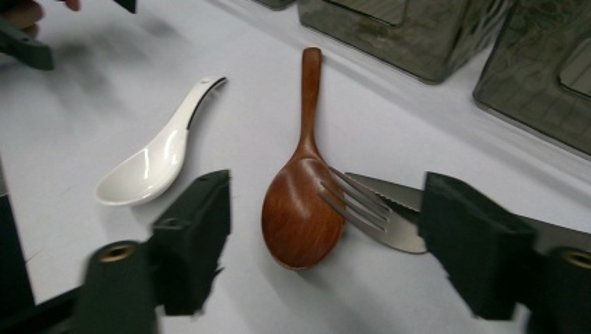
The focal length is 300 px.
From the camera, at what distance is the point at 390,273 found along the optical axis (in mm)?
139

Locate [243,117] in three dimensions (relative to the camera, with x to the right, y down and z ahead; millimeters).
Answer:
(-37, -35, 216)

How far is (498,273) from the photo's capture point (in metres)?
0.07

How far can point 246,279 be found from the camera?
146mm

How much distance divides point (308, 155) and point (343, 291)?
74 millimetres

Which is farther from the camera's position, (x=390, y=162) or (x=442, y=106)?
(x=442, y=106)

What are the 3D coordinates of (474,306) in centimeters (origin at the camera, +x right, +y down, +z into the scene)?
(4.2, 3.2, 7.0)

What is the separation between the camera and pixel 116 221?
17.6cm

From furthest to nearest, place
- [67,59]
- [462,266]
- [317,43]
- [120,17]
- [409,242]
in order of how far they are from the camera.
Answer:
[120,17]
[67,59]
[317,43]
[409,242]
[462,266]

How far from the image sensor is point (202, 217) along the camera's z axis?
7.0 centimetres

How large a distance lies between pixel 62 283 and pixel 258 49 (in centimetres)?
21.8

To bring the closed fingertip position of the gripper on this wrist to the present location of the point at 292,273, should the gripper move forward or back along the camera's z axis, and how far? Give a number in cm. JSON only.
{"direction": "forward", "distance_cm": 3.3}

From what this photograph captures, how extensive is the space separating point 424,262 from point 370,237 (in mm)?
27

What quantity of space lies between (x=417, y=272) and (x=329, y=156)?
8.0cm

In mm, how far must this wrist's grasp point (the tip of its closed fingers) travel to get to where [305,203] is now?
39

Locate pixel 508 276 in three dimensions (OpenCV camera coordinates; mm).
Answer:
(46, 24, 65)

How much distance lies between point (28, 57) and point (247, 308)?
0.710 ft

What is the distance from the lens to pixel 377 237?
148 millimetres

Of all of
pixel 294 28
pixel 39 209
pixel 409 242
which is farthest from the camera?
pixel 294 28

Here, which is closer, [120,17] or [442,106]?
[442,106]

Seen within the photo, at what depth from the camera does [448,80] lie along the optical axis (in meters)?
0.21

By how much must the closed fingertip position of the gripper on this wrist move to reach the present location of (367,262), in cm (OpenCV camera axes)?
(2.5, 3.9, 3.1)

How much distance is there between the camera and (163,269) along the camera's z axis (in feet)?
0.21

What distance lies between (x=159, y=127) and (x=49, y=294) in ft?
0.39

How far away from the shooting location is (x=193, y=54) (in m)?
0.28

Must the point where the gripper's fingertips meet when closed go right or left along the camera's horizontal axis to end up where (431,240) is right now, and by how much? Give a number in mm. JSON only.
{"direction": "right", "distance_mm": 32}

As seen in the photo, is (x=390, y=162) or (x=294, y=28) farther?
(x=294, y=28)
